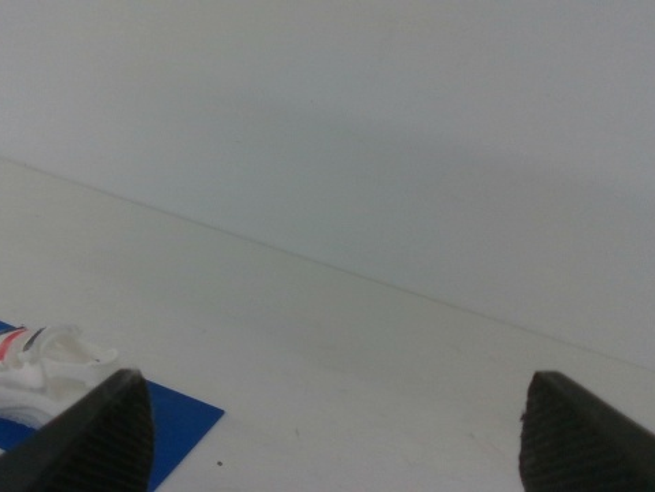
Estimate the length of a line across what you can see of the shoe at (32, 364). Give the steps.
Real size ~ 5.8 cm
Endpoints: (32, 328), (32, 427)
Size in the image = 427 - 328 = 99 px
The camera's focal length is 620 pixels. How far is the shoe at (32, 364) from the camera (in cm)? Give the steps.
Distance = focal length * real size / size in the image = 620 * 5.8 / 99 = 36.3 cm
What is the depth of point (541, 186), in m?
0.597
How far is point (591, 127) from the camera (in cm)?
56.8
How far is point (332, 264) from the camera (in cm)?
69.5
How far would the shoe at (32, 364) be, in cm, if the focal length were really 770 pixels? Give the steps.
Distance = focal length * real size / size in the image = 770 * 5.8 / 99 = 45.1 cm
